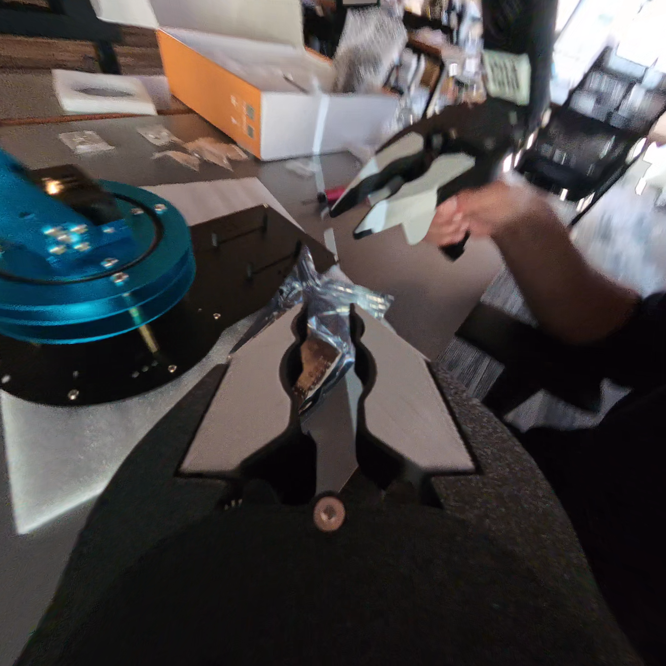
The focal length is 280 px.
The point at (589,328) is how far from the black plate at (223,288)? In centimetres, please. Number only.
41.0
Range to the black plate at (223,288)? In centimetres, please. Number only.
25.5
How far is the point at (589,328) from where the picture was taken? In centimetres, please. Number only.
32.9
Do you think the point at (302,213) or the point at (1,602) is closer to the camera?
point at (1,602)
I need to know which of the point at (223,215) and the point at (634,469) is farther from the camera.
point at (223,215)
Please report the distance between the lens and the point at (523,287). In centimetres, please. Number only.
33.6
Say whether the point at (23,506) is located less than 9 centimeters from the camera that shot this. (yes/no)
No
